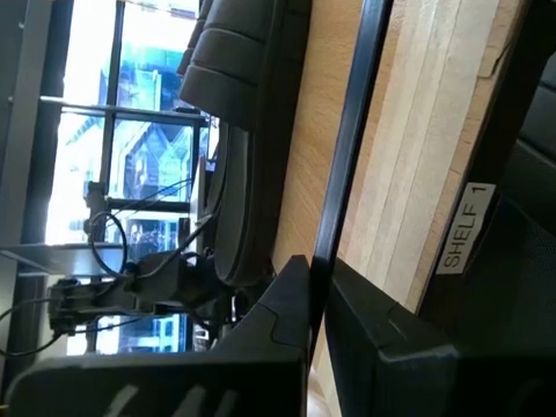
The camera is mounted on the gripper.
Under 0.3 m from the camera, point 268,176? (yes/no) yes
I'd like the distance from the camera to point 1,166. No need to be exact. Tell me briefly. Approximately 3.1 m.
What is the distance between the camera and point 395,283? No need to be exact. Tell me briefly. The camera is 0.1 m from point 395,283.
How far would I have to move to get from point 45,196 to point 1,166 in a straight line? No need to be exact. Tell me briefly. 0.4 m or so.
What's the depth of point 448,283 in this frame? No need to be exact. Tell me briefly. Around 0.1 m.
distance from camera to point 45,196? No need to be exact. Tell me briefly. I'd say 3.2 m.
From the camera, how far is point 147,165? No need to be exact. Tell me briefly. I'd say 3.4 m.
